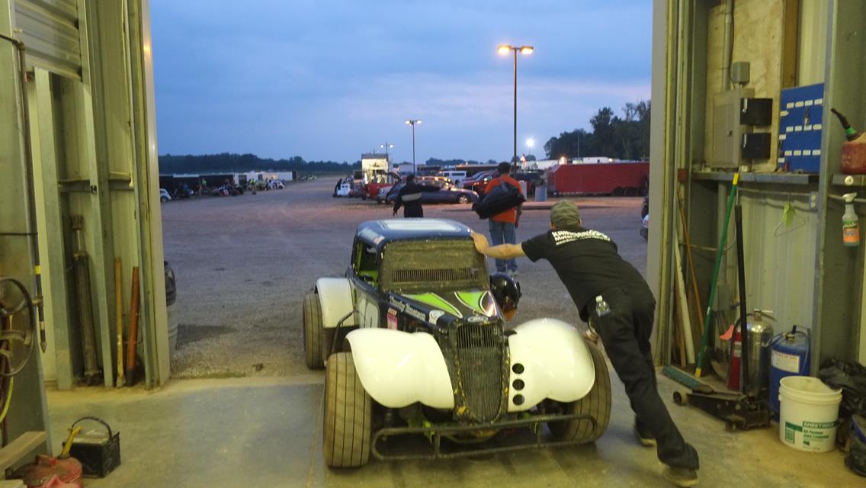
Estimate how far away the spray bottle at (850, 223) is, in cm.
482.8
